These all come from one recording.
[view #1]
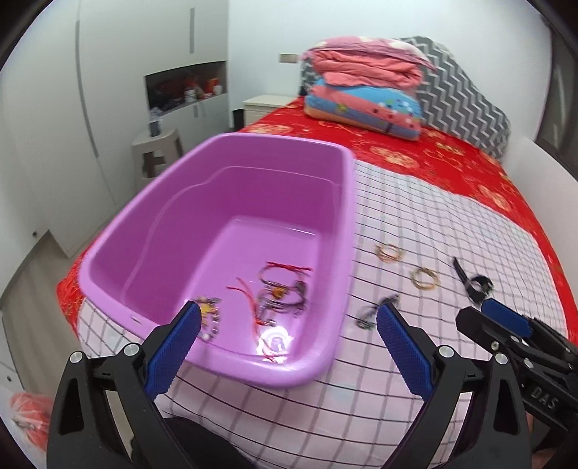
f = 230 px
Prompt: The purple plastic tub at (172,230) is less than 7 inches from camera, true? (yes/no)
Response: No.

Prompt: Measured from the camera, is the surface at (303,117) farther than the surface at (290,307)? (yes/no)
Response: Yes.

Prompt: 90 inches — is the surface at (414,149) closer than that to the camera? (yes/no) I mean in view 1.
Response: Yes.

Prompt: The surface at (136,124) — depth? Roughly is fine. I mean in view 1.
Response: It's roughly 46 inches from the lens.

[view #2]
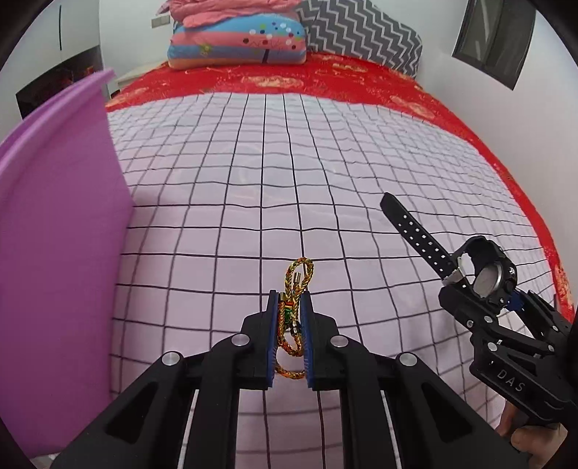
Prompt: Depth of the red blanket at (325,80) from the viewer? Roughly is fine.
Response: It's 29 inches away.

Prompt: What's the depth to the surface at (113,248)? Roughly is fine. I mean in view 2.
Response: The depth is 8 inches.

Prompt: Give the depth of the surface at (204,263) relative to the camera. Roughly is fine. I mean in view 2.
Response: Looks like 9 inches.

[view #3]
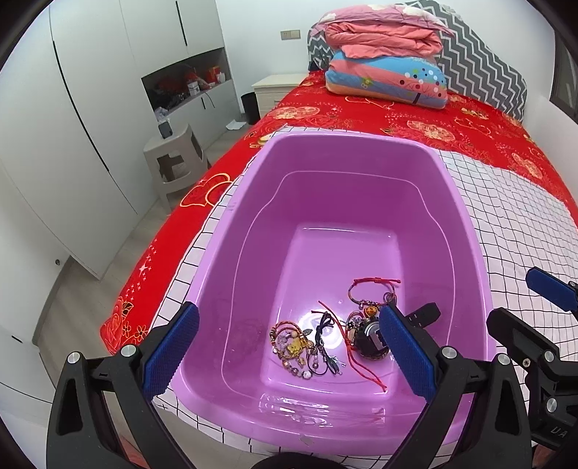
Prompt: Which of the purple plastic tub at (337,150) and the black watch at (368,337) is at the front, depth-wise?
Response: Pretty sure it's the black watch.

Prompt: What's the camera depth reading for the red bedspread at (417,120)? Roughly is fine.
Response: Close to 30 inches.

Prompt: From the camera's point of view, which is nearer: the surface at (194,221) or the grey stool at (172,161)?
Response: Pretty sure it's the surface at (194,221).

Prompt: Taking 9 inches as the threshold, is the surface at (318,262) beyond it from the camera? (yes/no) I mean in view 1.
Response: Yes.

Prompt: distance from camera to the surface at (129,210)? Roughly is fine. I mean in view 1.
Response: About 8 inches from the camera.

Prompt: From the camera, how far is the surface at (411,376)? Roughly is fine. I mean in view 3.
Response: 3 inches.

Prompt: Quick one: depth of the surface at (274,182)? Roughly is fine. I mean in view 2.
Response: The camera is 12 inches from the surface at (274,182).

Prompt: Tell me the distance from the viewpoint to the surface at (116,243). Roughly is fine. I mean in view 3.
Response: About 45 inches.

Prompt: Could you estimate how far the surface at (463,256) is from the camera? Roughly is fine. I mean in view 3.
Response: That's 7 inches.

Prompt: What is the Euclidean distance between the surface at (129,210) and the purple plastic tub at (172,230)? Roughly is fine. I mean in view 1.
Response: The distance is about 4 inches.

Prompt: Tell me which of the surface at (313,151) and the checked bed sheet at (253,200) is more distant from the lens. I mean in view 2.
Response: The surface at (313,151) sits farther back.

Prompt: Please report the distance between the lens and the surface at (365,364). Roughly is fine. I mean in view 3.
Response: The surface at (365,364) sits about 11 inches away.

